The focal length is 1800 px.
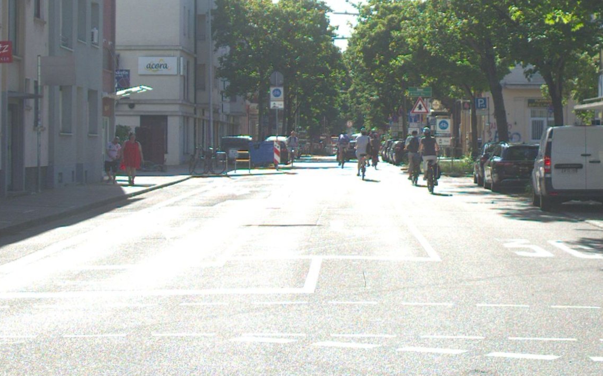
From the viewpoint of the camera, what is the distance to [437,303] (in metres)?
17.3

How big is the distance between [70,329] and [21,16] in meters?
28.5

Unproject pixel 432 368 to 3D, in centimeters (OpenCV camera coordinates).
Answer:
(88, 121, 1220)

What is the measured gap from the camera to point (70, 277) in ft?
69.4

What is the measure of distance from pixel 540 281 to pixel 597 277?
1.31 metres

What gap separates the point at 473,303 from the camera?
1739 cm

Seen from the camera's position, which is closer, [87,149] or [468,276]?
[468,276]

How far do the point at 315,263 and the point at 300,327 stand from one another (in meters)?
7.17

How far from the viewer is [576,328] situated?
596 inches

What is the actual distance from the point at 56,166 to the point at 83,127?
6028 mm

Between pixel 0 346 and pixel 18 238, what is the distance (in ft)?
54.7

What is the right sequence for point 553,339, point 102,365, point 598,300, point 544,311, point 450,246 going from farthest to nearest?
point 450,246 > point 598,300 > point 544,311 > point 553,339 > point 102,365

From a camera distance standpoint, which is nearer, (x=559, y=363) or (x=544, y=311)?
(x=559, y=363)

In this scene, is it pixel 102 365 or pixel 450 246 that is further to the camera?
pixel 450 246

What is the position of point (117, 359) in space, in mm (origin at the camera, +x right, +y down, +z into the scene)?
(-1283, 1187, 12604)

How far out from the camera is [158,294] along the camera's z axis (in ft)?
60.2

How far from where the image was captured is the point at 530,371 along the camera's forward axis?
39.8 ft

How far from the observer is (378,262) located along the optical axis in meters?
22.5

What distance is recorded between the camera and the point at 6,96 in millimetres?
42183

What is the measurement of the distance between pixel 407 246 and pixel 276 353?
13.2 metres

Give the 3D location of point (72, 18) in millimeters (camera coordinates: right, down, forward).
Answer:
(-6338, -4672, 49900)

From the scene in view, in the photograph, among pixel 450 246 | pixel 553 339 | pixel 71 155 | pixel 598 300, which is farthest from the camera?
pixel 71 155

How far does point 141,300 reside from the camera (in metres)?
17.8
